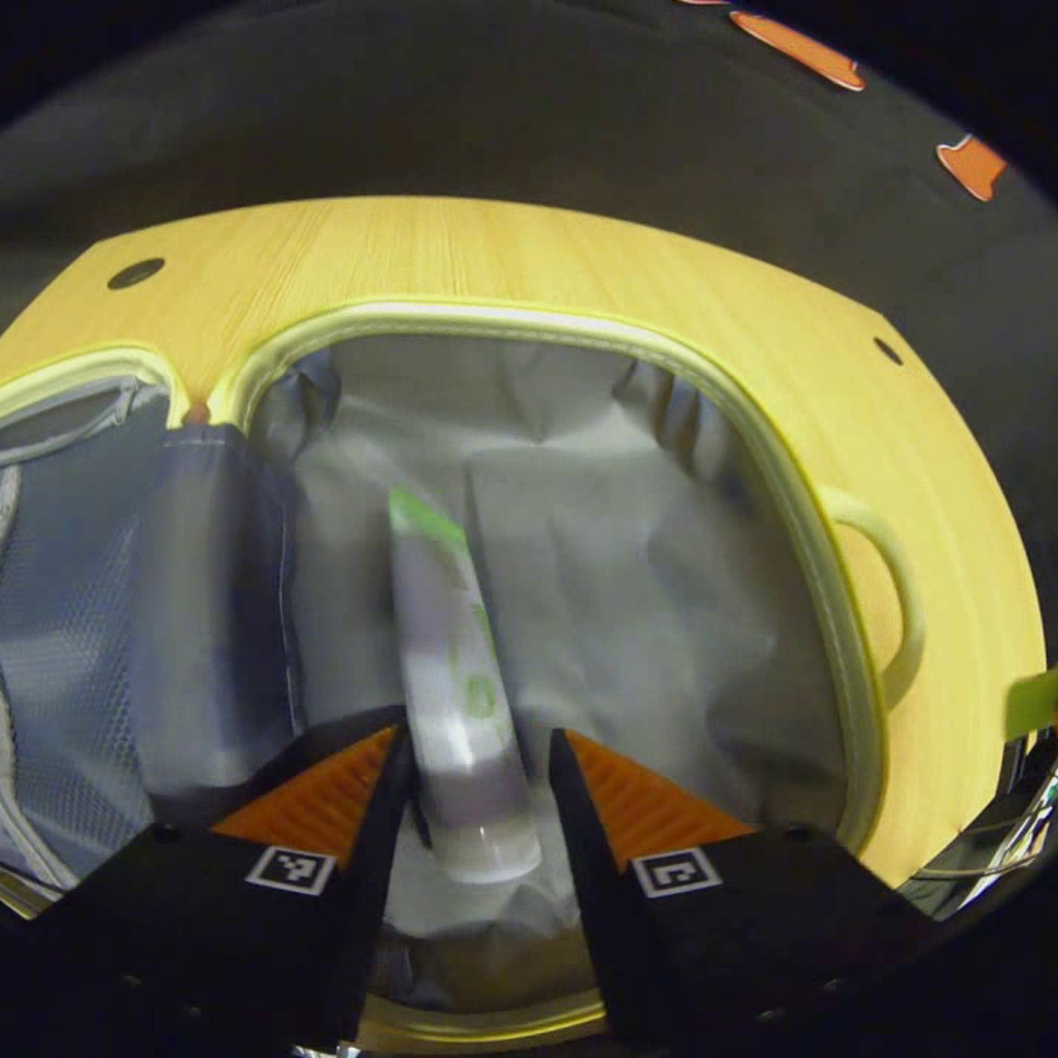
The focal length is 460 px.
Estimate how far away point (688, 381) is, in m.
0.186
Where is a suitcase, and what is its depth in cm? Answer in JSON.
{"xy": [808, 485], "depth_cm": 15.0}
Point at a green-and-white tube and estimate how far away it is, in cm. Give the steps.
Position in the image: (454, 691)
Opposite edges: (404, 692), (502, 676)
Size in the image = sqrt((502 - 404)**2 + (692 - 676)**2) = 99 px
Actual size ~ 3.1 cm
Depth = focal length * actual size / size in the image = 460 * 3.1 / 99 = 14.4 cm
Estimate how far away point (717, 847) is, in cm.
6.3
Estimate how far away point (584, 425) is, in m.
0.216
